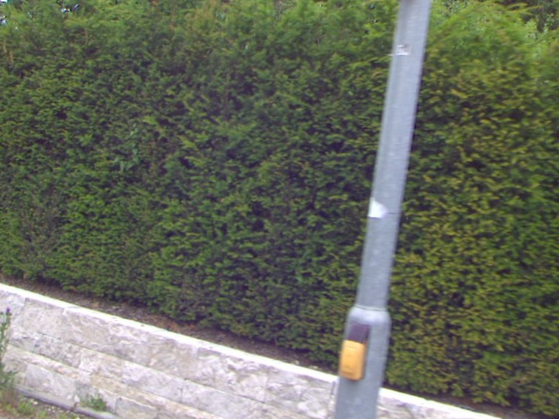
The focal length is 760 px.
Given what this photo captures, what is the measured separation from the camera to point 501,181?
435cm

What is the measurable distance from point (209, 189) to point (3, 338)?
190 centimetres

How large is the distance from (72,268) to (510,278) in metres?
3.23

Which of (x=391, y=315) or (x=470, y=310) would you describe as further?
(x=470, y=310)

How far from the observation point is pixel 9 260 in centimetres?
611

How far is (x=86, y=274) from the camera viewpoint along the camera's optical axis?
5696mm

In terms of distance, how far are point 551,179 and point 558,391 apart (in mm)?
1114

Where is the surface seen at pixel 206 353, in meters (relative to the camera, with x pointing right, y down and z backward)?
(-0.46, 0.86, -4.68)

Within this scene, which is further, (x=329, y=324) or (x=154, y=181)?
(x=154, y=181)

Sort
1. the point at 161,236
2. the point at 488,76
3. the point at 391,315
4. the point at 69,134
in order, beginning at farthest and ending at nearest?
the point at 69,134, the point at 161,236, the point at 488,76, the point at 391,315

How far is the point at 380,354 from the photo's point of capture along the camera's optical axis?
2699 millimetres

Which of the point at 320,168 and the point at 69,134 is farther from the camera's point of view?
the point at 69,134

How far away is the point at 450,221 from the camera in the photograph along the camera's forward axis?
4.44 metres

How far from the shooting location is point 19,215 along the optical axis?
6112 millimetres

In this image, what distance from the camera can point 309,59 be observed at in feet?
16.8

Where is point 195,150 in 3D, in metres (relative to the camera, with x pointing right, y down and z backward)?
(-0.59, -0.39, -5.34)

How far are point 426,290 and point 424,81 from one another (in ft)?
6.30

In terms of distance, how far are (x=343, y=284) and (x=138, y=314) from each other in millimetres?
1646

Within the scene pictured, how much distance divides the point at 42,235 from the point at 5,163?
752 mm

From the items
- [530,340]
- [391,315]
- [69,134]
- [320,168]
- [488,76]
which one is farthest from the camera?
[69,134]

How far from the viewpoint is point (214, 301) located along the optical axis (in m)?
5.10

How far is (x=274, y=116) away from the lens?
16.5 feet

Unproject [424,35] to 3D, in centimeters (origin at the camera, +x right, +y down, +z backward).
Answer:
(50, -59, -276)
